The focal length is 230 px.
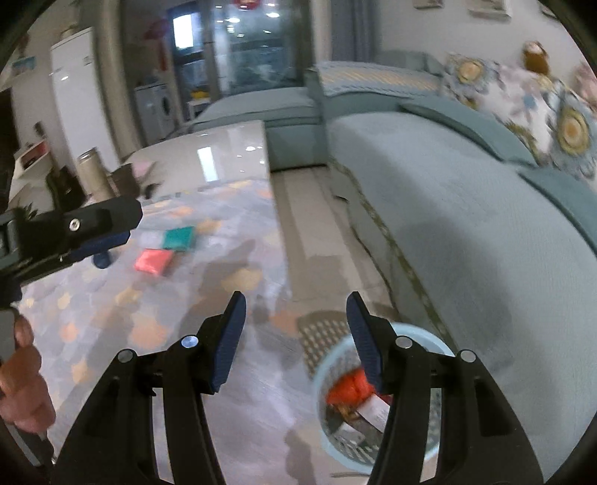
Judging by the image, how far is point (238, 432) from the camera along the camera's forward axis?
0.490ft

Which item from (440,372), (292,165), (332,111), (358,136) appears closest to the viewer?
(440,372)

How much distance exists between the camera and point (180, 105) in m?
2.760

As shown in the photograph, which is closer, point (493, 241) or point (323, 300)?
point (493, 241)

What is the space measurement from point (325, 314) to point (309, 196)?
2.082 ft

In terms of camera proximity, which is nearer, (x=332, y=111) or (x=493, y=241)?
(x=493, y=241)

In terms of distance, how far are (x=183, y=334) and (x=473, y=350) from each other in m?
0.458

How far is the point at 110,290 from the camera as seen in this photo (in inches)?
10.76

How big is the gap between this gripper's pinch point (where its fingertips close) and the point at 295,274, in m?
0.651

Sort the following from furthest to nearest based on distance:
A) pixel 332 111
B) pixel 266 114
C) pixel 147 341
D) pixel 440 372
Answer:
1. pixel 266 114
2. pixel 332 111
3. pixel 147 341
4. pixel 440 372

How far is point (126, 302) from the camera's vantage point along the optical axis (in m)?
0.258

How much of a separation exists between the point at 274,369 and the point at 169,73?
12.870 feet

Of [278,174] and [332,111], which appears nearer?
[332,111]

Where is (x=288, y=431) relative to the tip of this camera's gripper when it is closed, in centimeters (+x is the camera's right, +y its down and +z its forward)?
(-0.9, 13.1, 2.3)

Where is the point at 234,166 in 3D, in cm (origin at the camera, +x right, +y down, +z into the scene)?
(-16.3, -19.5, 55.3)

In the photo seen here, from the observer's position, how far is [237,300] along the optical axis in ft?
0.357

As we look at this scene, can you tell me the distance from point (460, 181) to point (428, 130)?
34.4cm

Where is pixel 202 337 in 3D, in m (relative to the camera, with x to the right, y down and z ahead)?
(-0.038, 0.038, 0.080)

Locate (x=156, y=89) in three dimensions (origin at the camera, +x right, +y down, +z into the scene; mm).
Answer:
(-1946, -2104, 2186)

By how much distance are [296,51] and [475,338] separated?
2508mm

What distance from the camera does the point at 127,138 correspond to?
67.44 inches

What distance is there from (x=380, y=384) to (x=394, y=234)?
54.2cm

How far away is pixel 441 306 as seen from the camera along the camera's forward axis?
0.390m

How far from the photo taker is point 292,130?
110.0cm

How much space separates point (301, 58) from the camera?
1.735m

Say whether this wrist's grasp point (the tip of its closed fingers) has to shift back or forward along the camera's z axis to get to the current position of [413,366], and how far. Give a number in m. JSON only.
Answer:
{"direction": "back", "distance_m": 0.062}

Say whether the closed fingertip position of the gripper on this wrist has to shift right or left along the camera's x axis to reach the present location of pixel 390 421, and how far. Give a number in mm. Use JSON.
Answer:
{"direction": "right", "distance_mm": 26}
